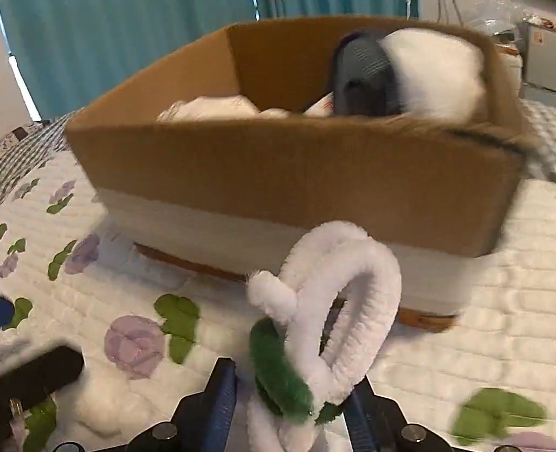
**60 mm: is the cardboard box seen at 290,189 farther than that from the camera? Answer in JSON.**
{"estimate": true}

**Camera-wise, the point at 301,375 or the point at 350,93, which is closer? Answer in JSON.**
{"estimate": "point at 301,375"}

